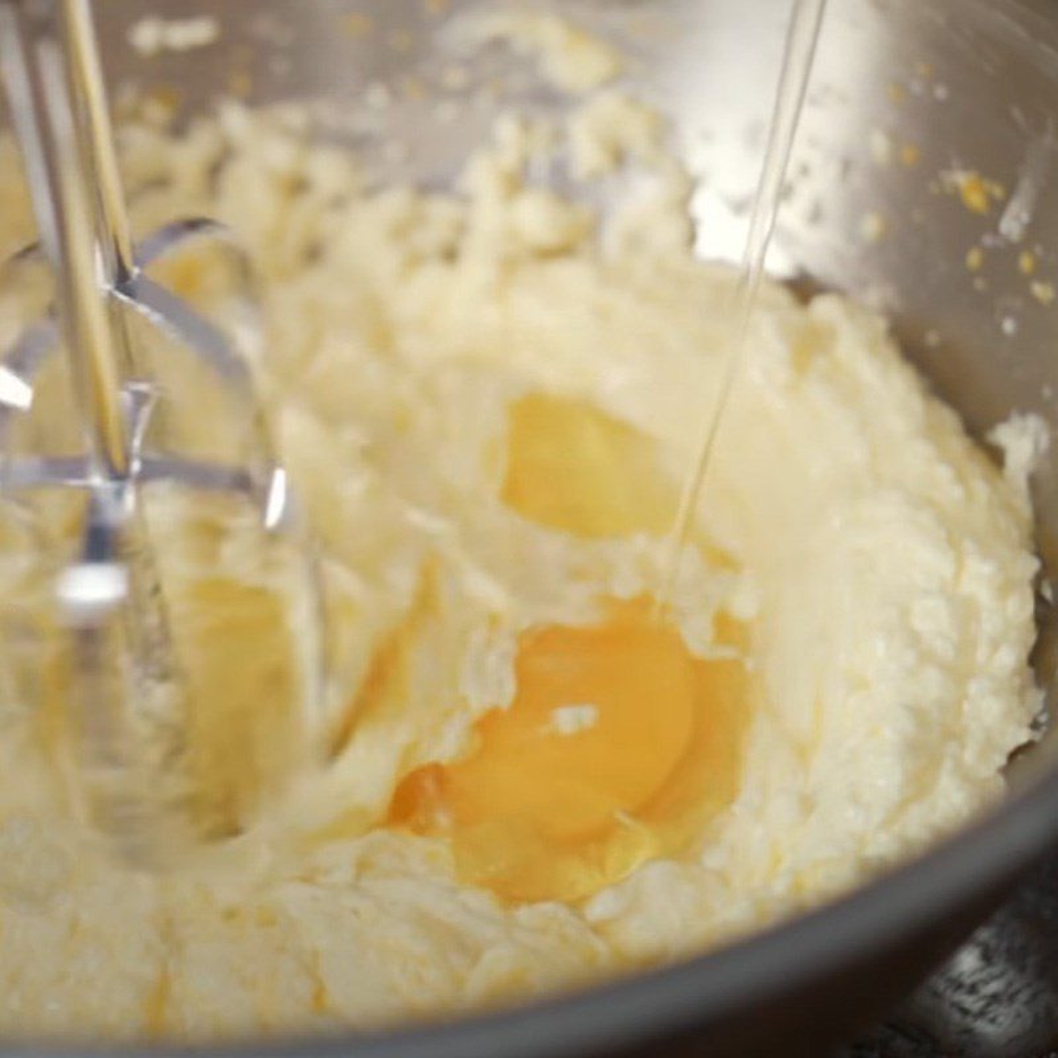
<question>Is the breadth of the raw egg @ 587,696 smaller than 10 centimetres? Return a boolean.</question>
<answer>True</answer>
<question>Tell me the distance from the viewpoint to the raw egg @ 587,696. Answer in a sentence.</question>
<answer>The raw egg @ 587,696 lies at roughly 36.5 centimetres from the camera.</answer>
